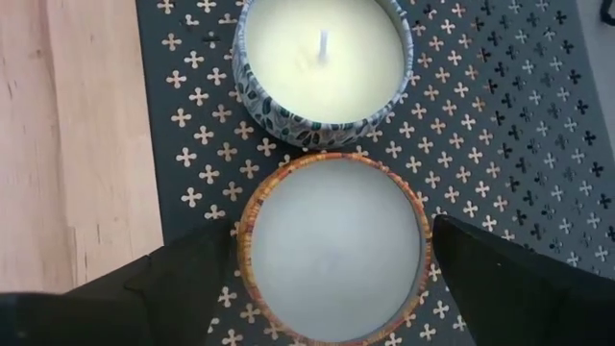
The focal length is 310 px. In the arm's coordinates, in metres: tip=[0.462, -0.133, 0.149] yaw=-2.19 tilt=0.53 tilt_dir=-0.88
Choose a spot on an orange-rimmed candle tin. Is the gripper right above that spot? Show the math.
Orange-rimmed candle tin: pixel (331, 251)
Spot straight below the gripper: (334, 227)
Gap right in the picture ≈ -0.003 m
Gap up in the picture ≈ -0.007 m
Picture right, in the arm's axes = (cos(yaw), sin(yaw)) = (cos(-2.19), sin(-2.19)) = (-0.580, -0.814)
Picture up, in the arm's axes = (-sin(yaw), cos(yaw)) = (0.814, -0.580)
Move = gap right * picture right + gap up * picture up = -0.003 * (-0.580, -0.814) + (-0.007) * (0.814, -0.580) = (-0.004, 0.007) m
New position = tip + move = (0.462, -0.133) + (-0.004, 0.007) = (0.458, -0.126) m
Length of the move = sqrt((-0.004)^2 + 0.007^2) = 0.008 m
Lined up (within 0.02 m)? 0.008 < 0.02, so yes
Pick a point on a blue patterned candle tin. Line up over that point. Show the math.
Blue patterned candle tin: pixel (323, 58)
Spot straight below the gripper: (334, 227)
Gap right in the picture ≈ -0.006 m
Gap up in the picture ≈ 0.056 m
Picture right, in the arm's axes = (cos(yaw), sin(yaw)) = (cos(-2.19), sin(-2.19)) = (-0.580, -0.814)
Picture up, in the arm's axes = (-sin(yaw), cos(yaw)) = (0.814, -0.580)
Move = gap right * picture right + gap up * picture up = -0.006 * (-0.580, -0.814) + 0.056 * (0.814, -0.580) = (0.049, -0.028) m
New position = tip + move = (0.462, -0.133) + (0.049, -0.028) = (0.511, -0.161) m
Length of the move = sqrt(0.049^2 + (-0.028)^2) = 0.056 m
Lined up already (within 0.02 m)? 0.056 >= 0.02, so no
